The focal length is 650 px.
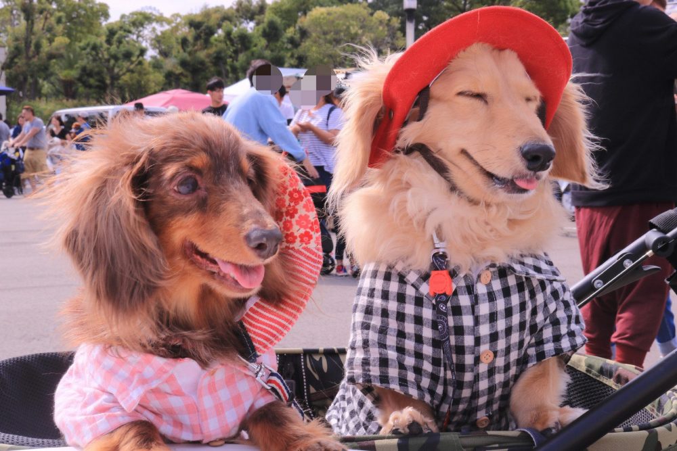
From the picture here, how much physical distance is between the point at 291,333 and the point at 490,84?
3466 millimetres

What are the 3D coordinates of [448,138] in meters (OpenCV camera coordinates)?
(0.35, -0.28, 2.09)

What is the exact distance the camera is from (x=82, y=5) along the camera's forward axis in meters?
53.0

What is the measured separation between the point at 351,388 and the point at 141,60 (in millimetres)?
49440

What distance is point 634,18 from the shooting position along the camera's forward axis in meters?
3.06

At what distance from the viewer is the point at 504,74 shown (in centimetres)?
211

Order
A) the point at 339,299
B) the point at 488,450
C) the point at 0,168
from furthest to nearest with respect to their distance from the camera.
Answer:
the point at 0,168, the point at 339,299, the point at 488,450

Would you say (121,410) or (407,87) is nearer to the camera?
(121,410)

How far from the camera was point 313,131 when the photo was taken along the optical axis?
6.71m

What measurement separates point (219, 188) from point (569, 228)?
9700 mm

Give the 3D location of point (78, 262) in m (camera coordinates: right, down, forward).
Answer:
(-0.66, 0.09, 1.65)

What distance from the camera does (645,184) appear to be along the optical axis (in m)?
3.13

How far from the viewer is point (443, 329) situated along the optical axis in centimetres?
195

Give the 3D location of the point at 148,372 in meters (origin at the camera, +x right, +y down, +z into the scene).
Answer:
(-0.49, 0.38, 1.68)

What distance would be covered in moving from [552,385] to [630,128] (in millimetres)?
1701

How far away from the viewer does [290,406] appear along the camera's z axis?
1890 mm

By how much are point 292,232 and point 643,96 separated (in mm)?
2105

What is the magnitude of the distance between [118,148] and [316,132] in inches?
197

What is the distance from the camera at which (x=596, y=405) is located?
1649 mm

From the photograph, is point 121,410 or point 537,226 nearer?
point 121,410

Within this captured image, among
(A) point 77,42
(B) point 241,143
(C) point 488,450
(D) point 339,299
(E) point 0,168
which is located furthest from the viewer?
(A) point 77,42

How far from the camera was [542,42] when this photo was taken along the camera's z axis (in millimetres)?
2109

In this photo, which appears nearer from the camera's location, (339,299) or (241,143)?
(241,143)
